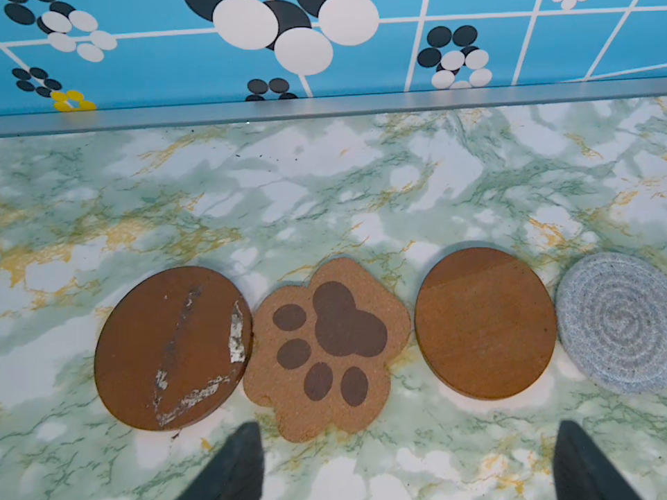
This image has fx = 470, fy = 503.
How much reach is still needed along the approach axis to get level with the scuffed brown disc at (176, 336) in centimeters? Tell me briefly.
That'd be 20.2cm.

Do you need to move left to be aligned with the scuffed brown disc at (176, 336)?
yes

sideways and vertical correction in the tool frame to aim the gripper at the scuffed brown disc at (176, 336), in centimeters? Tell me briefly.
Move 16.8cm left and 16.7cm down.

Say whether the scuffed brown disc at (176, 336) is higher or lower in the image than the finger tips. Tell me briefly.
The scuffed brown disc at (176, 336) is higher in the image.

